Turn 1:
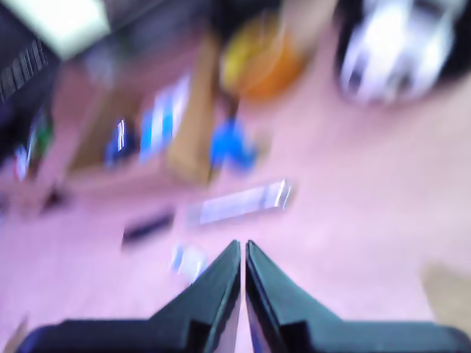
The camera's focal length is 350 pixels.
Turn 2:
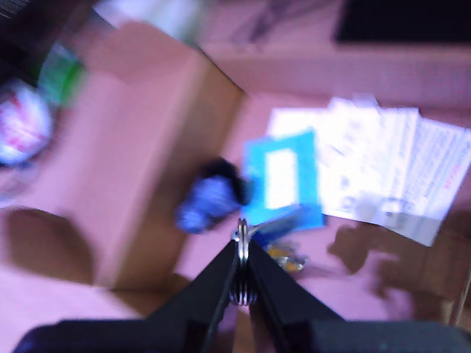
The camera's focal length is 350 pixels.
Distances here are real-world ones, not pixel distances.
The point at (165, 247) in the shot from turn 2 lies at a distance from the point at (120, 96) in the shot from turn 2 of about 16.9cm.
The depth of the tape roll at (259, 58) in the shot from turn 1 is 41.9cm.
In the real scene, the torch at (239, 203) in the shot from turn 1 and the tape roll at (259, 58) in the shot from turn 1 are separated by 18.7cm, point to point.
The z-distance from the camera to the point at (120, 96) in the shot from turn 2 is 35.6cm.
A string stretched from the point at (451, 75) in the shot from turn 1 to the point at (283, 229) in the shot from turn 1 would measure 18.4cm.
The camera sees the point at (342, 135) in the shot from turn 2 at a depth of 25.5cm.
